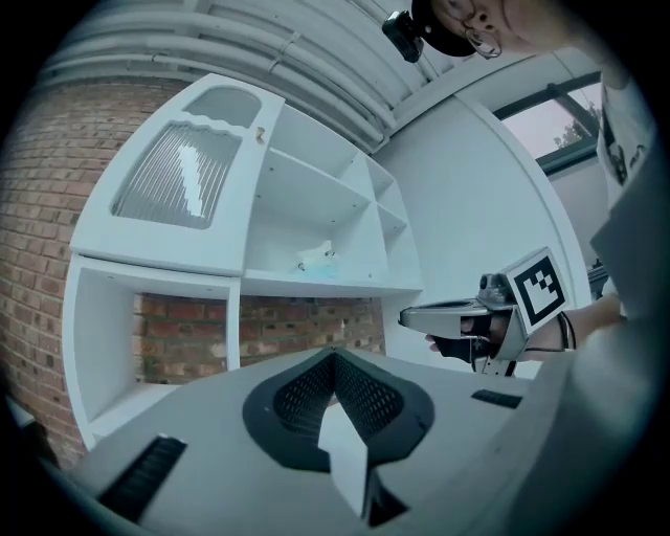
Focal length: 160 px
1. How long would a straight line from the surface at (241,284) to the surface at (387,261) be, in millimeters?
668 millimetres
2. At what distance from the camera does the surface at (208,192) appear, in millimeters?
208 millimetres
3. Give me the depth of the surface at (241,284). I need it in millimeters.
269 millimetres
